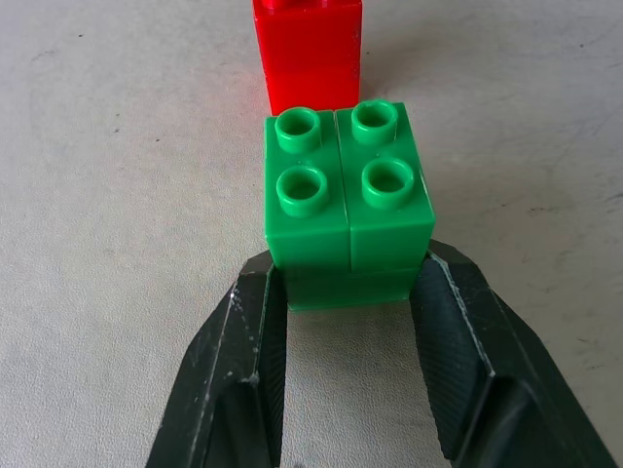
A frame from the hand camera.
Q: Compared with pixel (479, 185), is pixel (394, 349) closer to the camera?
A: yes
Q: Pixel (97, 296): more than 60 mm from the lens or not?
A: yes
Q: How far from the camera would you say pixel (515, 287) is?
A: 94 mm
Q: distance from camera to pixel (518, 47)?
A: 148 mm
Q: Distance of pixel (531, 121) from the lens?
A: 128 mm
